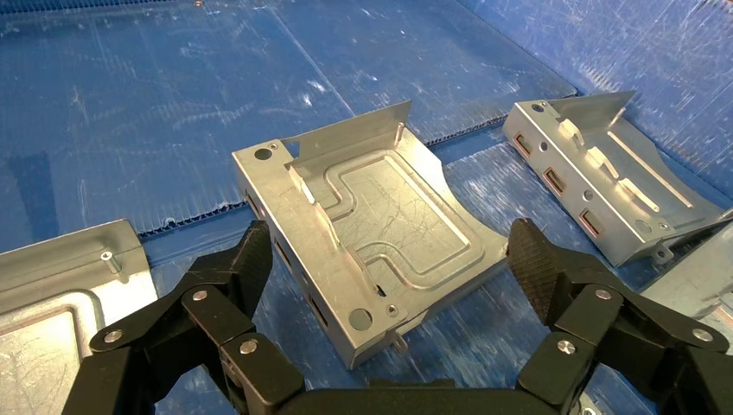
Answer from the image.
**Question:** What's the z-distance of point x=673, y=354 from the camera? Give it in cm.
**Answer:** about 8.9 cm

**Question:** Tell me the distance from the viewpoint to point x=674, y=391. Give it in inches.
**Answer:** about 3.4 in

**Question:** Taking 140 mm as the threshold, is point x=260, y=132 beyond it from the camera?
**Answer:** yes

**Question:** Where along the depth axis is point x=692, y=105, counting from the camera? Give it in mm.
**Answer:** about 255 mm

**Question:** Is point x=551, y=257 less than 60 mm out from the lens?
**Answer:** no

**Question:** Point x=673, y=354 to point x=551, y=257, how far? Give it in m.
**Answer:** about 0.043 m

